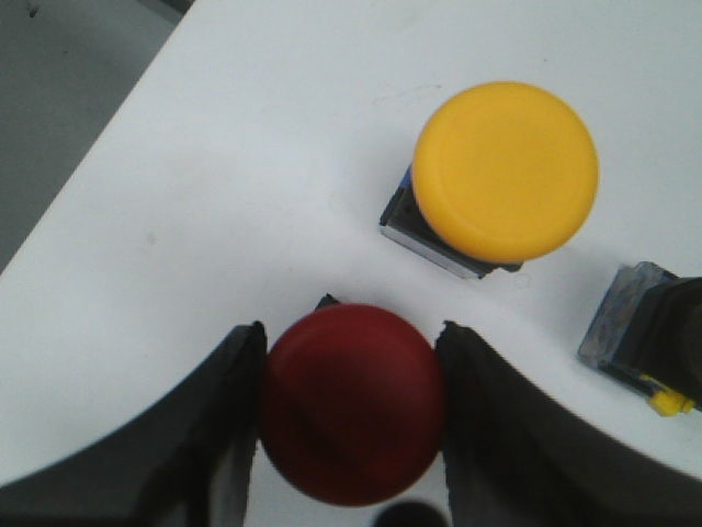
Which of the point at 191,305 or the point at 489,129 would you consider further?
the point at 191,305

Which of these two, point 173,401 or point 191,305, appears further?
point 191,305

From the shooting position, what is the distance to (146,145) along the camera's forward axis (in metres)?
0.188

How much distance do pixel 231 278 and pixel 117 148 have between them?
2.37 inches

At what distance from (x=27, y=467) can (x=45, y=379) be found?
28 mm

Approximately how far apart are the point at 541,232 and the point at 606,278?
9.1cm

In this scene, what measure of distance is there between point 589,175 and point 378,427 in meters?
0.067

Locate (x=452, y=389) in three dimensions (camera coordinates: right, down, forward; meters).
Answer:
(0.021, 0.031, 0.113)

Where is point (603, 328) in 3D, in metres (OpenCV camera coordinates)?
(0.081, 0.029, 0.174)

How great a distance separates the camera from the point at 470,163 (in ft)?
0.363

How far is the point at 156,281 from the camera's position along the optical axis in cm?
18.2

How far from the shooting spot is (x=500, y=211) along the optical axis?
11.0cm

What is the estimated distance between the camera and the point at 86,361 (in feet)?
0.588

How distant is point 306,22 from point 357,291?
98 mm

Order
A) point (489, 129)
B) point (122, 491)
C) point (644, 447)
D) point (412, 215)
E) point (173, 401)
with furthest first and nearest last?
point (644, 447), point (412, 215), point (489, 129), point (173, 401), point (122, 491)

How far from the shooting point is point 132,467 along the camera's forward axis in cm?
6.7

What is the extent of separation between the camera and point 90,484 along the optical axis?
6.4 centimetres

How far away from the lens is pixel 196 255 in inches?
7.23

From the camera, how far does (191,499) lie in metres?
0.073

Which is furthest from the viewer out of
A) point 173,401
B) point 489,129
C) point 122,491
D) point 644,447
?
point 644,447

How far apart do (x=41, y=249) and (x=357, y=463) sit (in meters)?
0.138

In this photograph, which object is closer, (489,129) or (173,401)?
(173,401)

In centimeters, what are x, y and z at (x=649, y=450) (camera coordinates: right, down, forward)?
(9.8, 7.0, 17.9)
